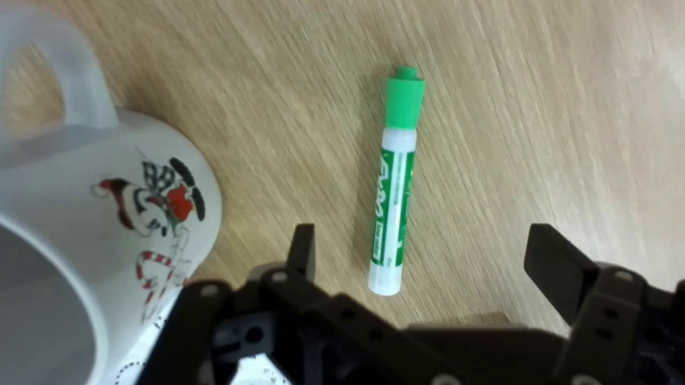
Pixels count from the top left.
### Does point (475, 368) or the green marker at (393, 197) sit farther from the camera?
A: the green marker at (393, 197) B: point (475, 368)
A

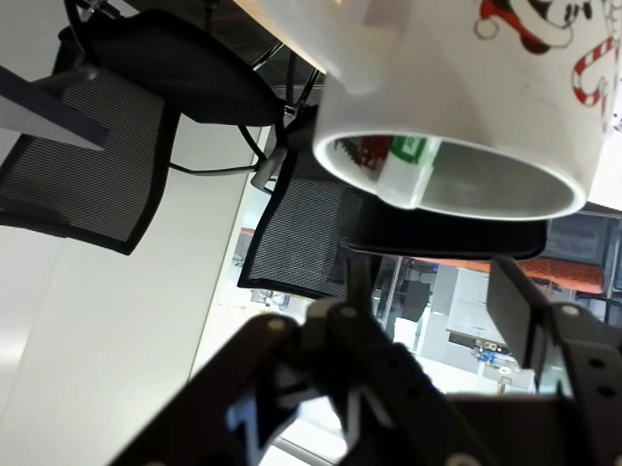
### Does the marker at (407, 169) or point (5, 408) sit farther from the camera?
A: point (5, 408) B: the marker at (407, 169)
A

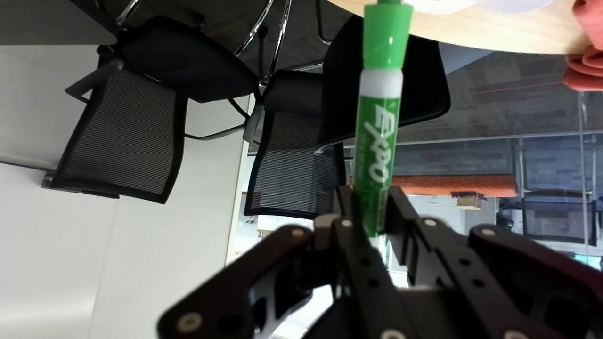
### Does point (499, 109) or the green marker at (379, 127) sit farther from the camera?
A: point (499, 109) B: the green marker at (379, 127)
A

